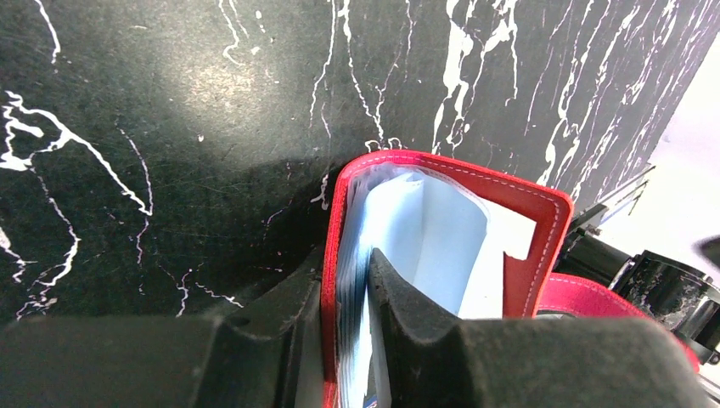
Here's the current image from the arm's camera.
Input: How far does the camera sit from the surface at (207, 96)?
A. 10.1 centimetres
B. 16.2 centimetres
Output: A
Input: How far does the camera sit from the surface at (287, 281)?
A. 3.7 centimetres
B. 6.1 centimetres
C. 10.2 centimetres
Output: C
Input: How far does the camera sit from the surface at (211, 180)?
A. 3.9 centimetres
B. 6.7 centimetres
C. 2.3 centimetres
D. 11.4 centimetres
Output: D
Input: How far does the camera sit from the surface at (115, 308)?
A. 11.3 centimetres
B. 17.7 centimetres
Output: A
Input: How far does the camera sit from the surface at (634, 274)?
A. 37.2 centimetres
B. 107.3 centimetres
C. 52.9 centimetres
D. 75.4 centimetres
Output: A
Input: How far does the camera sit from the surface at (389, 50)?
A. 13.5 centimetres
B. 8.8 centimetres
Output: A
